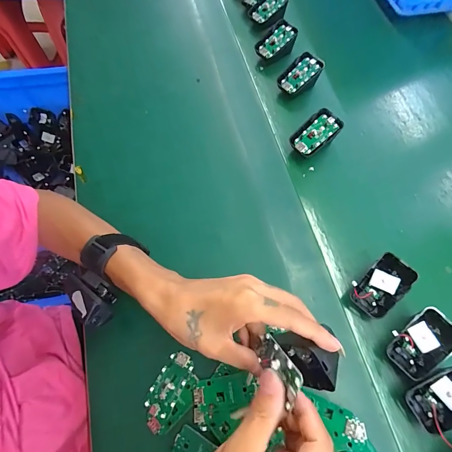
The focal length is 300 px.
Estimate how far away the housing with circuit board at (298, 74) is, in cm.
47.6
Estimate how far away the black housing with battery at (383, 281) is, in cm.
33.5
